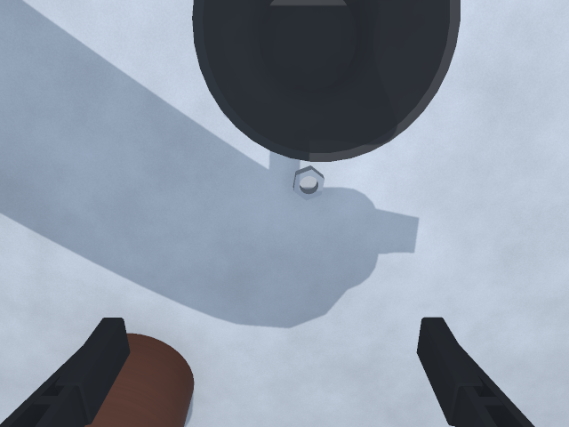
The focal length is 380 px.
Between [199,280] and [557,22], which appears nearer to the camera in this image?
[557,22]

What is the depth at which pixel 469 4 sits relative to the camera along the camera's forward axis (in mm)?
187

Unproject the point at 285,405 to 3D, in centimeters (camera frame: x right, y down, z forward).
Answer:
(0.1, 14.5, 29.1)

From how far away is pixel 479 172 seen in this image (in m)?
0.221

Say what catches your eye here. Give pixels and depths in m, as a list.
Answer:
- nut [310, 191]: 0.219 m
- cup [324, 68]: 0.195 m

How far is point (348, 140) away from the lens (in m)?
0.131

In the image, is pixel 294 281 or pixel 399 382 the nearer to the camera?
pixel 294 281

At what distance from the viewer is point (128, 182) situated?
8.72 inches

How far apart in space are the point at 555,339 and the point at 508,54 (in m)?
0.199

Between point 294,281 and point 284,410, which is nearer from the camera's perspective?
point 294,281

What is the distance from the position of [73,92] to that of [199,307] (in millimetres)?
147

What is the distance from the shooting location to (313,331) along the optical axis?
0.866 ft

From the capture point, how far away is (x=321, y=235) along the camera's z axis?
0.236m

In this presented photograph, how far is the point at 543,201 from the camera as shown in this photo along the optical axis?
0.228 m

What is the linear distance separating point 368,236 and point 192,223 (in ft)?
0.353

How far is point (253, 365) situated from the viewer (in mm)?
275

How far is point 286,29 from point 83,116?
4.63 inches

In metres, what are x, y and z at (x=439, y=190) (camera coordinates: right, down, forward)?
(0.091, -0.013, 0.225)
